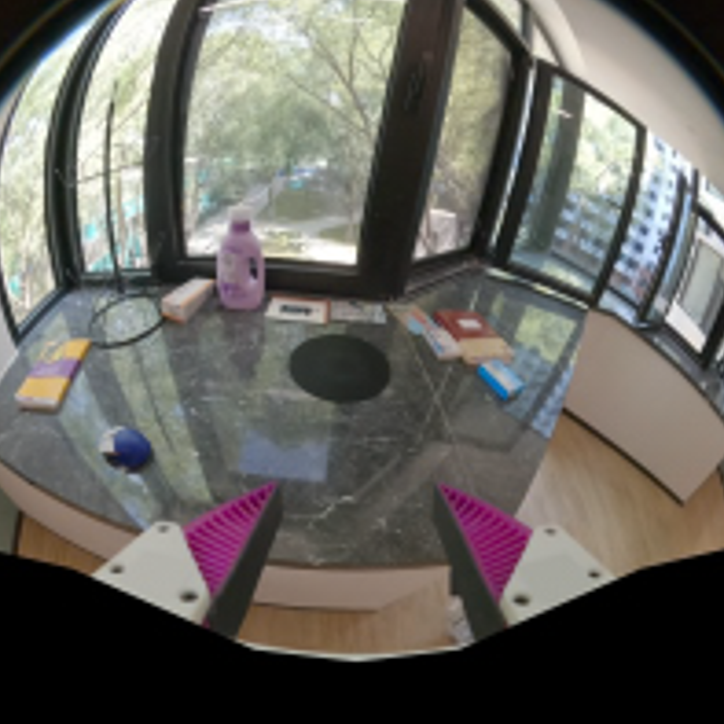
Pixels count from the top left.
- sensor-to-spot at pixel (545, 134) distance: 92.4 cm
- sensor-to-pink bottle @ (240, 259) distance: 71.4 cm
- sensor-to-round black mat @ (343, 365) distance: 69.2 cm
- sensor-to-spot at pixel (189, 409) distance: 52.3 cm
- sensor-to-table @ (314, 457) distance: 49.9 cm
- sensor-to-spot at pixel (549, 240) distance: 125.2 cm
